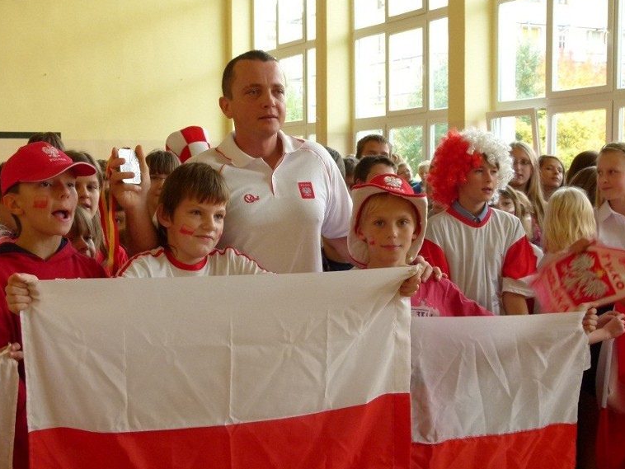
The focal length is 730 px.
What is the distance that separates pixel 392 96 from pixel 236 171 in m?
8.52

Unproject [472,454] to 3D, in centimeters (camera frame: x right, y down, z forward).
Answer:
(49, 68, 227)

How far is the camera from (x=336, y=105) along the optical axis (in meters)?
11.3

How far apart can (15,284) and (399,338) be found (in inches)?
42.3

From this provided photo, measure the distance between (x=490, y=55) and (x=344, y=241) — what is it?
684 centimetres

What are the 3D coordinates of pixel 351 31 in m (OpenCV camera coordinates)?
(0.60, -3.10, 11.23)

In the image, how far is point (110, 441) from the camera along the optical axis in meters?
1.93

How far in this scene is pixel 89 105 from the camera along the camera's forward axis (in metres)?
12.3

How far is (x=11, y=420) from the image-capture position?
1934 millimetres

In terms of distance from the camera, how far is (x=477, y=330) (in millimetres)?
2279

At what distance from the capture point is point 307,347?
2082 mm

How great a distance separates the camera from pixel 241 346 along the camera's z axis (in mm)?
2021

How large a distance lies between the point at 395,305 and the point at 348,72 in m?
9.56

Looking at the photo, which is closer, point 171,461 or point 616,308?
point 171,461

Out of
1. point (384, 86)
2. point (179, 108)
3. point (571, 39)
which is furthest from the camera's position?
point (179, 108)

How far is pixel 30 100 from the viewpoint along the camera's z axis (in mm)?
11827

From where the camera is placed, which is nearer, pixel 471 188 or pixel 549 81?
pixel 471 188

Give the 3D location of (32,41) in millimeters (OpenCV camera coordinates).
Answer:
(-4558, -3141, 11863)

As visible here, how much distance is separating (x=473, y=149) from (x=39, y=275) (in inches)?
72.0

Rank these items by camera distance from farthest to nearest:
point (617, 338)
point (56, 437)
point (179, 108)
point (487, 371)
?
1. point (179, 108)
2. point (617, 338)
3. point (487, 371)
4. point (56, 437)

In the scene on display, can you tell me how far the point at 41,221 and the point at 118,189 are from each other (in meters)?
0.27

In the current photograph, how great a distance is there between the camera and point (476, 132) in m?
3.22
